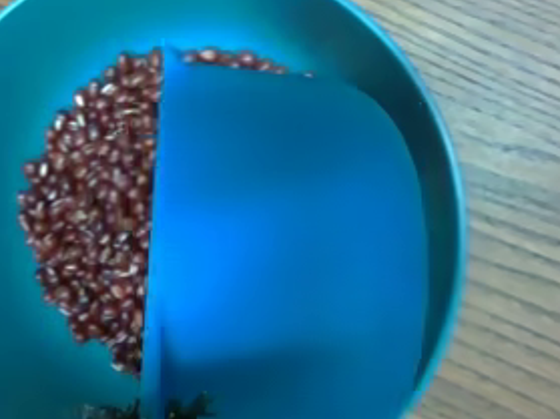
What depth does the camera see the scoop near <296, 279> at?
[A] 1.5 cm [B] 2.9 cm [C] 5.6 cm [D] 10.7 cm
Answer: [D]
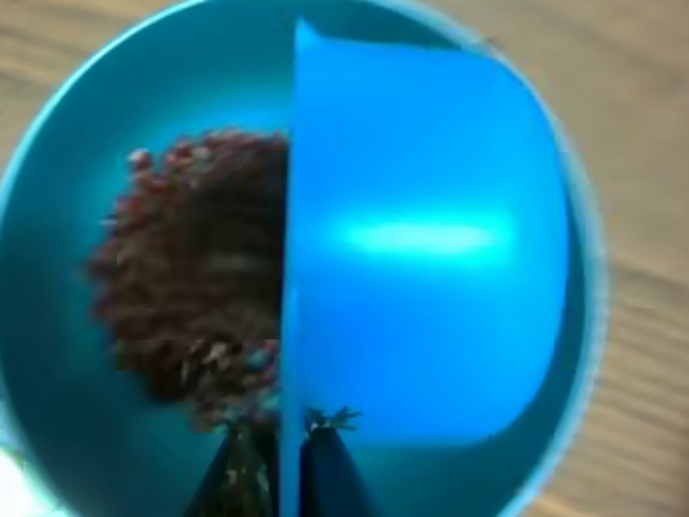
What depth does the camera see the bowl near <41, 213> at?
[A] 29.1 cm [B] 16.7 cm
Answer: [B]
